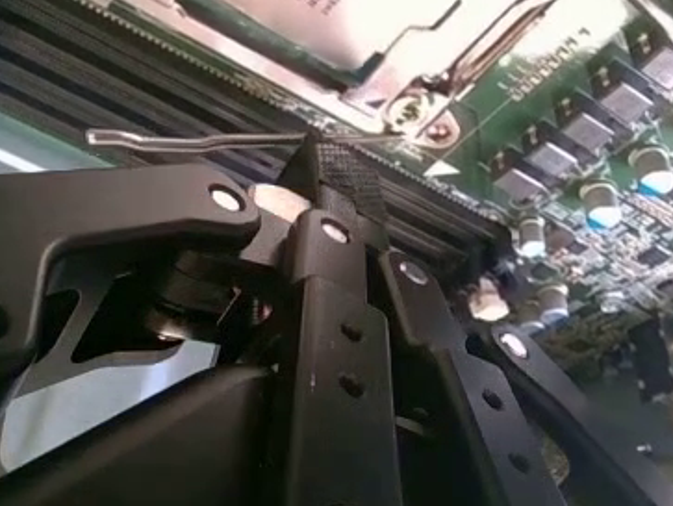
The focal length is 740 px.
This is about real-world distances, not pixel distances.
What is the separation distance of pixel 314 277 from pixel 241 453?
0.031 meters

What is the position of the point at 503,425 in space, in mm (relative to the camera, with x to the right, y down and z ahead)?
(20, 21, 90)

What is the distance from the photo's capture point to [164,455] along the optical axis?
0.234 feet

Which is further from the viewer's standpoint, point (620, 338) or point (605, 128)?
point (620, 338)

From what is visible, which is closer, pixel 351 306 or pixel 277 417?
pixel 277 417

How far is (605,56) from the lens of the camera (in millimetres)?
150

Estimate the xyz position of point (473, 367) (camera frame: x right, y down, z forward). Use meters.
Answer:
(0.018, 0.015, 0.100)

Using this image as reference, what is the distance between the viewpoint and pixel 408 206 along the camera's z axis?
0.607 feet

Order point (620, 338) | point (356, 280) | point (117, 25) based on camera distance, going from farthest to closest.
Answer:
point (620, 338), point (117, 25), point (356, 280)

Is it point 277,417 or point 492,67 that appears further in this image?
point 492,67

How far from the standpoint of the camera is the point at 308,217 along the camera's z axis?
0.121m

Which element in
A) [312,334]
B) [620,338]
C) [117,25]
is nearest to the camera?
[312,334]

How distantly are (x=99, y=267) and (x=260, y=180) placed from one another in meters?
0.093

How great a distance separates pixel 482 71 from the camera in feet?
0.489

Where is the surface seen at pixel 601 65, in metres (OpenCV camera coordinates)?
(0.055, -0.039, 0.152)

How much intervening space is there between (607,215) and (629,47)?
0.044m

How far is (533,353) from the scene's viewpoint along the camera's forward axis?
122 mm

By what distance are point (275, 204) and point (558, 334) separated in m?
0.137

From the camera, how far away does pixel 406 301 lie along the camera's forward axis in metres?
0.117

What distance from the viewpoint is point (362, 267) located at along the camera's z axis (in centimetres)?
11.6

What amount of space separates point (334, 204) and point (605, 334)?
132 millimetres

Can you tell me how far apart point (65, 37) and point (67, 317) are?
82 mm

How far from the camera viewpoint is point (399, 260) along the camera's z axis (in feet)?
0.422
